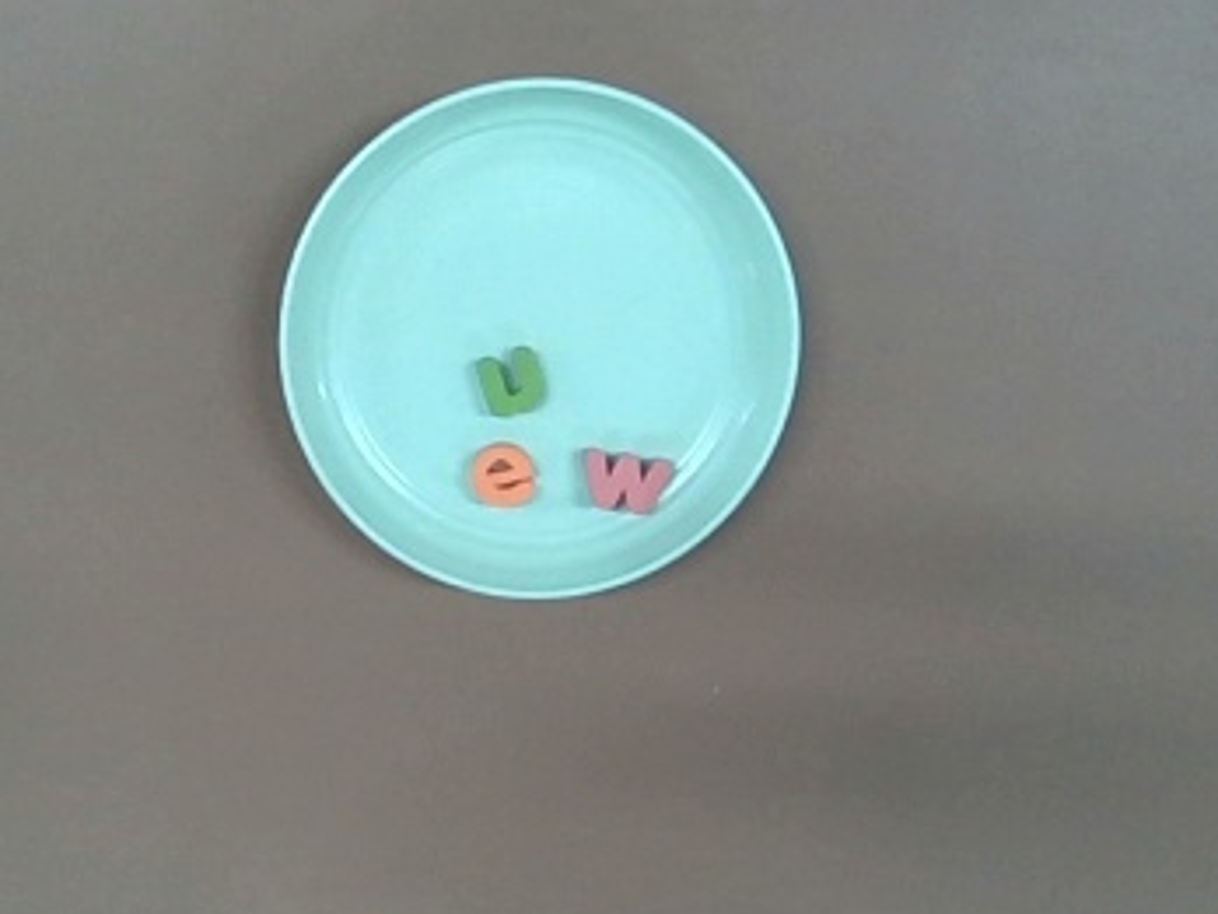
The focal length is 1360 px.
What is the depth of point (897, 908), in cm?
60.4
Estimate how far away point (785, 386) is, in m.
0.519
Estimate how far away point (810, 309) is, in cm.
53.6
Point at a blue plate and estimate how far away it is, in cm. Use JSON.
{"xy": [565, 218], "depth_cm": 51.8}
